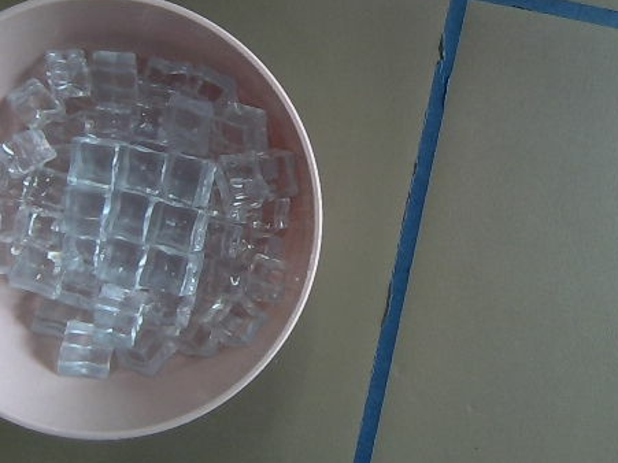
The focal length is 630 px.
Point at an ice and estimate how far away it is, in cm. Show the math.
Pixel: (30, 100)
Edges: (23, 85), (47, 120)
Size in pixels = √((47 − 23)² + (120 − 85)²) = 42 px
True size ≈ 2.1 cm
Depth = focal length × true size ÷ size in pixels = 630 × 2.1 ÷ 42 = 31.5 cm
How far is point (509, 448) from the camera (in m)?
0.38
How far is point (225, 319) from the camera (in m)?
0.33
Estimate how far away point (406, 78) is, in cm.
37.6
